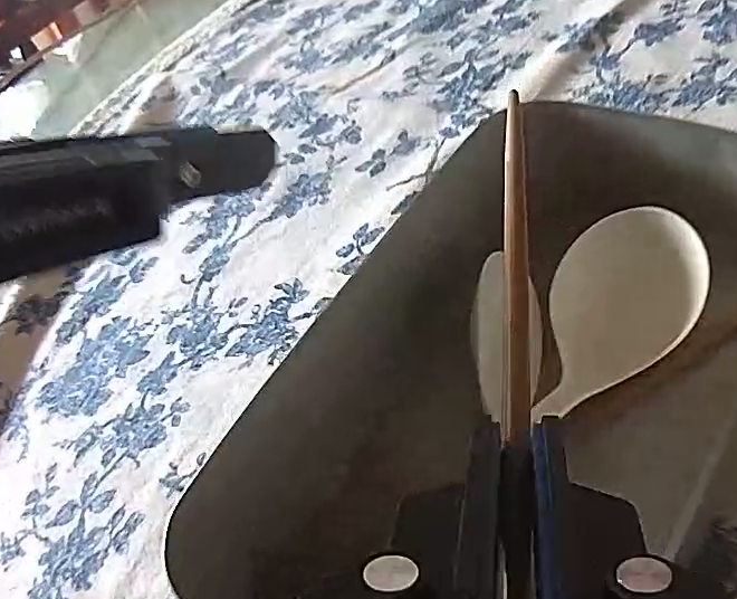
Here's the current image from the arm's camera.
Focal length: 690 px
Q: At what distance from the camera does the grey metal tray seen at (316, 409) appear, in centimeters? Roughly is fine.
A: Around 22 centimeters.
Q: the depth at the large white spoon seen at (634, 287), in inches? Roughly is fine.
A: Around 8 inches.
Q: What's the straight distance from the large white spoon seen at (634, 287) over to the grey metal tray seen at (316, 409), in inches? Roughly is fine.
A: Around 4 inches.
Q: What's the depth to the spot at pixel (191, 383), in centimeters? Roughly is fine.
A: Around 29 centimeters.
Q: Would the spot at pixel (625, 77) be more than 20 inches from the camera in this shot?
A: No.
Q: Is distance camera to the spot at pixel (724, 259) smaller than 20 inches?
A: Yes.
